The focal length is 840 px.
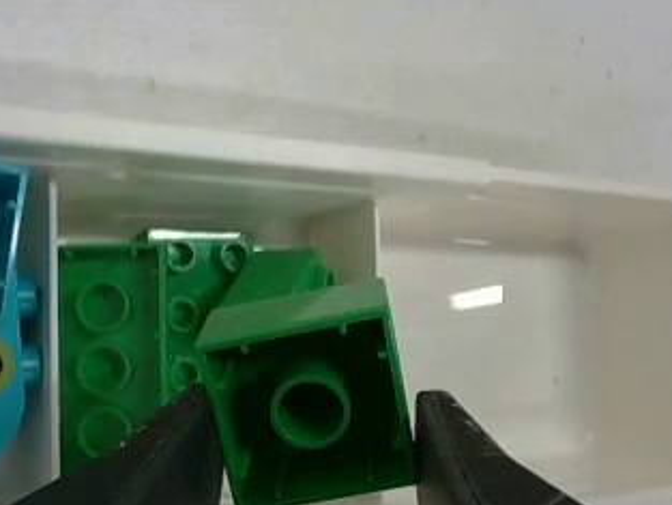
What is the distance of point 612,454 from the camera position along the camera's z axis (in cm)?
30.9

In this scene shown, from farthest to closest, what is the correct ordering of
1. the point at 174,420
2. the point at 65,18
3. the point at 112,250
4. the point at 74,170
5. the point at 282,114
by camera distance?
the point at 282,114
the point at 65,18
the point at 112,250
the point at 74,170
the point at 174,420

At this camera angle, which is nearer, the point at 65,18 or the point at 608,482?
the point at 65,18

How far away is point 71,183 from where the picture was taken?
0.20 m

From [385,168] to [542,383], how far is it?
134 mm

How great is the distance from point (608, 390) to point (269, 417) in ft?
0.67

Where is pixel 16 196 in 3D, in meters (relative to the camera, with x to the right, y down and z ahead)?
(-0.063, -0.011, 0.170)

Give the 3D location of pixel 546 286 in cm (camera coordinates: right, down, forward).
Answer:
(7.9, 1.3, 31.3)

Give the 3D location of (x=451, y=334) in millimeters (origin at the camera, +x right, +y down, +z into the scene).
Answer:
(40, 28, 288)

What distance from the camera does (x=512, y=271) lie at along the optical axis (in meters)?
0.30

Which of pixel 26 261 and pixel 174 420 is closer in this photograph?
pixel 174 420

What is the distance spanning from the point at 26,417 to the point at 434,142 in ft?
0.55

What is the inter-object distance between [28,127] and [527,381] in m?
0.20

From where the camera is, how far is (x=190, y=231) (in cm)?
23.6

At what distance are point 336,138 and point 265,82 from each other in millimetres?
29

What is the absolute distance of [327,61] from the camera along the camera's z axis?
28.0 centimetres

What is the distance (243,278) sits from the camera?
22.3 cm

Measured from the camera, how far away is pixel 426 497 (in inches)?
4.69

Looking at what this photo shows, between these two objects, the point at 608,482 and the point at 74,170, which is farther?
the point at 608,482

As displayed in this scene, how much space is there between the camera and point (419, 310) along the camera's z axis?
283 millimetres

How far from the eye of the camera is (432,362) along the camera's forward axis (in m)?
0.28

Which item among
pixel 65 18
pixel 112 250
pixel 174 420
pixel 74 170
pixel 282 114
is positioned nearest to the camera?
pixel 174 420
